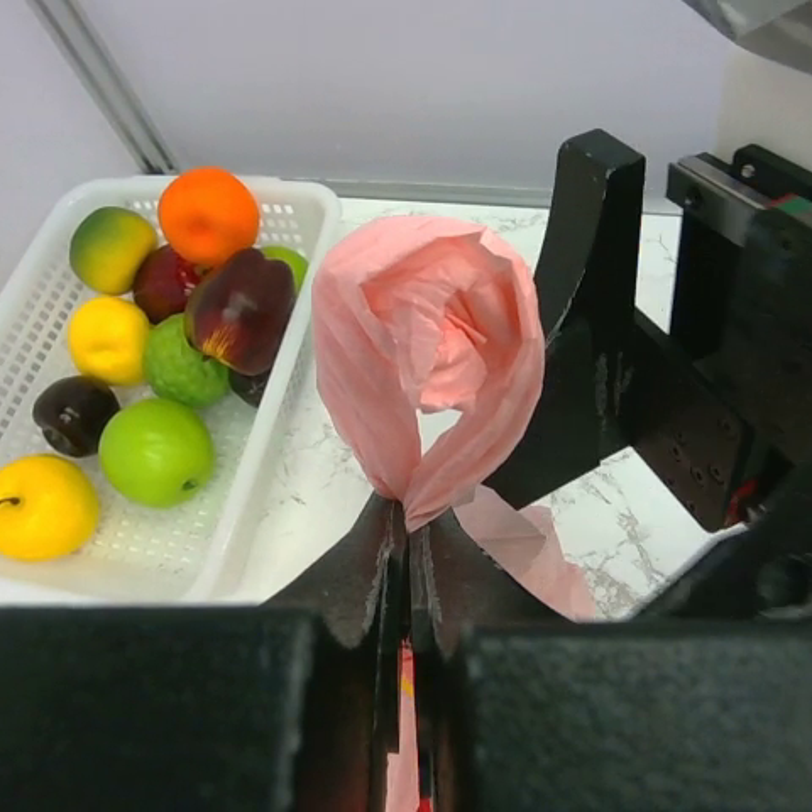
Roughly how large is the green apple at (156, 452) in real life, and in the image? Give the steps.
True size ≈ 7.8 cm
Edge pixels: (119, 414), (196, 492)
Size in pixels = √((196 − 119)² + (492 − 414)²) = 110 px
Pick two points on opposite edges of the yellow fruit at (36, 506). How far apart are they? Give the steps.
True size ≈ 7.5 cm
Edge pixels: (20, 459), (53, 557)
Size in pixels = √((53 − 20)² + (557 − 459)²) = 103 px
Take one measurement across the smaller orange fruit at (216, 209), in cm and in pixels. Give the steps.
True size ≈ 7.2 cm
Edge pixels: (166, 238), (248, 191)
Size in pixels = √((248 − 166)² + (238 − 191)²) = 95 px
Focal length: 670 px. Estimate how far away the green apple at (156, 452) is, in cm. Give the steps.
Distance = focal length × true size ÷ size in pixels = 670 × 7.8 ÷ 110 = 47.5 cm
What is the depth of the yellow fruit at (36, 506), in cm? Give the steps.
Distance = focal length × true size ÷ size in pixels = 670 × 7.5 ÷ 103 = 48.8 cm
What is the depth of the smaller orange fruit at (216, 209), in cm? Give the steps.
Distance = focal length × true size ÷ size in pixels = 670 × 7.2 ÷ 95 = 50.8 cm
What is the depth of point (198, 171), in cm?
49.4
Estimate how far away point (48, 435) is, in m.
0.520
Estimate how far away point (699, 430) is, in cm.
16.9
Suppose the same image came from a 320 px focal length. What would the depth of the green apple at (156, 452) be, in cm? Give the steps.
Distance = focal length × true size ÷ size in pixels = 320 × 7.8 ÷ 110 = 22.7 cm
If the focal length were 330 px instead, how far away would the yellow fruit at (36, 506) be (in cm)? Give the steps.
Distance = focal length × true size ÷ size in pixels = 330 × 7.5 ÷ 103 = 24.0 cm
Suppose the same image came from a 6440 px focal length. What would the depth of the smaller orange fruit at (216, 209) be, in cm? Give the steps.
Distance = focal length × true size ÷ size in pixels = 6440 × 7.2 ÷ 95 = 488.1 cm
